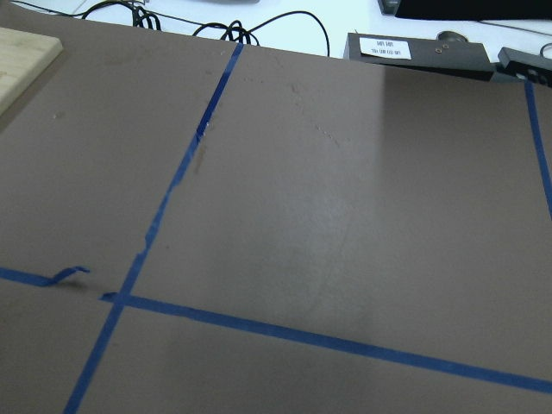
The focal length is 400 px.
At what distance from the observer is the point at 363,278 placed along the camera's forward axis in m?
0.374

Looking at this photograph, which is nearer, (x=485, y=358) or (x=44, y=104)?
(x=485, y=358)

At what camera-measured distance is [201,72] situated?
535mm

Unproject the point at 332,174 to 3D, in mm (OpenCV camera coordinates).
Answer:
(62, -35, 445)

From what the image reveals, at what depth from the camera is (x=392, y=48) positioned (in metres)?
0.640

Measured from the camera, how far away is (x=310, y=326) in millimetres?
346

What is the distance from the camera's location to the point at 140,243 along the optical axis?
15.11 inches

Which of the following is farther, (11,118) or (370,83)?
(370,83)

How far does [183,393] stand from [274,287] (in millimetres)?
114

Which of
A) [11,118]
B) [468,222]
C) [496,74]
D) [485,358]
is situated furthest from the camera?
[496,74]

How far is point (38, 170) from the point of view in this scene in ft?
1.405

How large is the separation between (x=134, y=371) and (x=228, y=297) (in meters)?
0.095

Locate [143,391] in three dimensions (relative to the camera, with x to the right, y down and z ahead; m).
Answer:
(-0.104, 0.145, 0.310)

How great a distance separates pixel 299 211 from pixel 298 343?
0.442 ft

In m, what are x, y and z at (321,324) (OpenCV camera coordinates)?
(0.038, 0.104, 0.347)

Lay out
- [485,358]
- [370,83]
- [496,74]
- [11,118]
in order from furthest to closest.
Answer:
[496,74], [370,83], [11,118], [485,358]

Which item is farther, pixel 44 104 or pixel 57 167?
pixel 44 104

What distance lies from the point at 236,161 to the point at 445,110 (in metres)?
0.280

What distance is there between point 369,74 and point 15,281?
0.480 metres

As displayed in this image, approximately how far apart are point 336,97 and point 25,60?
0.398 m

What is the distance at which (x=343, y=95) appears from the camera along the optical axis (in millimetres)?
522

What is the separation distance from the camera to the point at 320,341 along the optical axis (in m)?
0.339

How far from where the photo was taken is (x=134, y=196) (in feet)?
1.362
